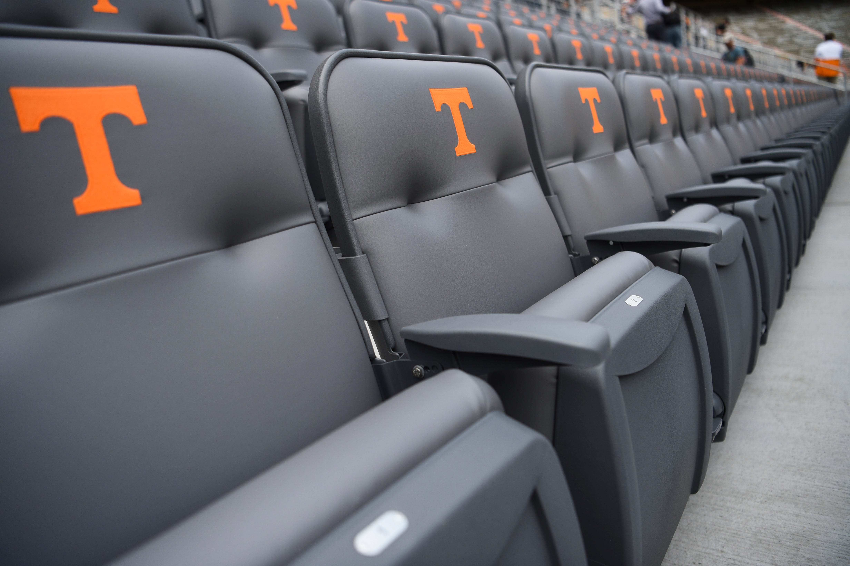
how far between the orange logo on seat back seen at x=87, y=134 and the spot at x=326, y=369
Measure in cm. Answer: ~36.9 centimetres
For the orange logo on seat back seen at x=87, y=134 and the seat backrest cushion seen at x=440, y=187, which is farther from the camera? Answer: the seat backrest cushion
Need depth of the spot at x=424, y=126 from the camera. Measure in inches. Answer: ~35.7 inches
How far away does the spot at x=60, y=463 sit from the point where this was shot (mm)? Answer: ~541 millimetres
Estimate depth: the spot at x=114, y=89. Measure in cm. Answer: ~63.4 centimetres
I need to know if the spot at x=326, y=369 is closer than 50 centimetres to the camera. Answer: no
